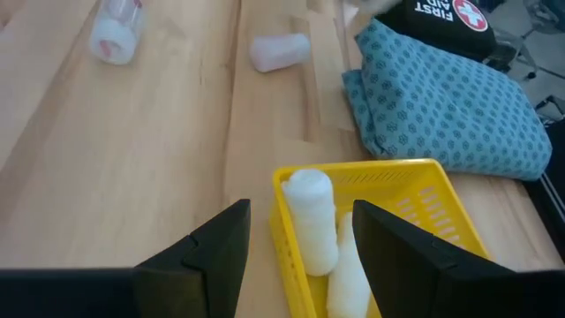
[request] Would the yellow basket near (x=404, y=185) sit on the left once the photo is rotated through 180 degrees?
[reply] yes
[request] Could the gripper sweep through the whole right half of the photo and hit the part of the yellow basket near (x=404, y=185)?
[reply] yes
